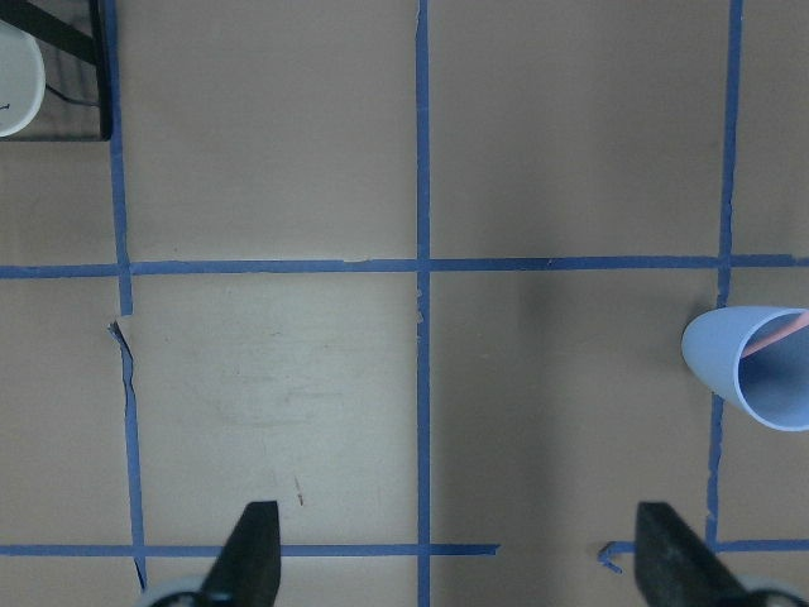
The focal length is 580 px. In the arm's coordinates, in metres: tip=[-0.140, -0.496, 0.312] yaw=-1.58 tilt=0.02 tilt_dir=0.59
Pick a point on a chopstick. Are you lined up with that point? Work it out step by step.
Chopstick: at (774, 339)
Where the gripper would land: (427, 340)
Error right in the image ≈ 0.255 m
Error up in the image ≈ 0.005 m
Image right, in the arm's axes = (cos(yaw), sin(yaw)) = (cos(-1.58), sin(-1.58)) = (-0.009, -1.000)
Image up, in the arm's axes = (-sin(yaw), cos(yaw)) = (1.000, -0.009)
Move = error right × image right + error up × image up = 0.255 × (-0.009, -1.000) + 0.005 × (1.000, -0.009) = (0.003, -0.255) m
Target = tip + move = (-0.140, -0.496) + (0.003, -0.255) = (-0.137, -0.751) m
Length of the move = √(0.003² + (-0.255)²) = 0.255 m
Lined up (within 0.02 m)? 0.255 ≥ 0.02, so no
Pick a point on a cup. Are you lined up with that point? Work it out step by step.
Cup: at (759, 367)
Where the gripper would land: (427, 340)
Error right in the image ≈ 0.261 m
Error up in the image ≈ -0.022 m
Image right, in the arm's axes = (cos(yaw), sin(yaw)) = (cos(-1.58), sin(-1.58)) = (-0.009, -1.000)
Image up, in the arm's axes = (-sin(yaw), cos(yaw)) = (1.000, -0.009)
Move = error right × image right + error up × image up = 0.261 × (-0.009, -1.000) + (-0.022) × (1.000, -0.009) = (-0.024, -0.261) m
Target = tip + move = (-0.140, -0.496) + (-0.024, -0.261) = (-0.164, -0.757) m
Length of the move = √((-0.024)² + (-0.261)²) = 0.262 m
Lined up (within 0.02 m)? 0.262 ≥ 0.02, so no
